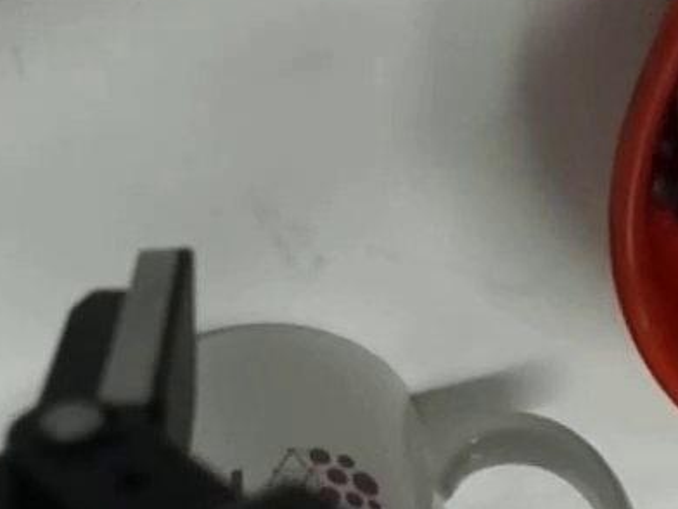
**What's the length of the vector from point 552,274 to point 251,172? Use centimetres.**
7.6 centimetres

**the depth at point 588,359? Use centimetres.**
31.4 centimetres

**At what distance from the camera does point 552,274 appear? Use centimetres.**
29.8 centimetres

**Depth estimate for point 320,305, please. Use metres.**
0.297 metres

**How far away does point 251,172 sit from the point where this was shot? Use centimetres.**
27.5 centimetres

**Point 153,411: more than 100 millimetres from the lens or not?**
Yes

